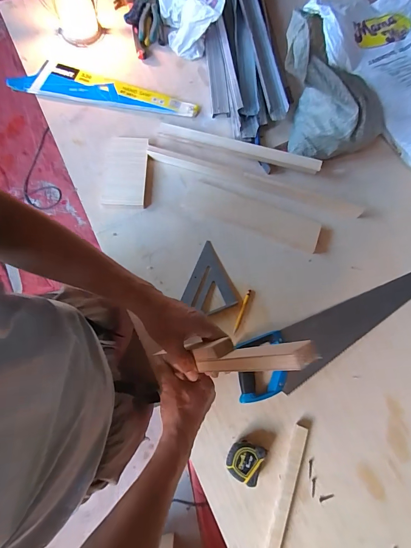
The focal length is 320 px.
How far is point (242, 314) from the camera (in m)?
0.75
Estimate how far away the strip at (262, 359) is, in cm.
39.0
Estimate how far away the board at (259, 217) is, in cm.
82.9
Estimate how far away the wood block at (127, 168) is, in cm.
85.3
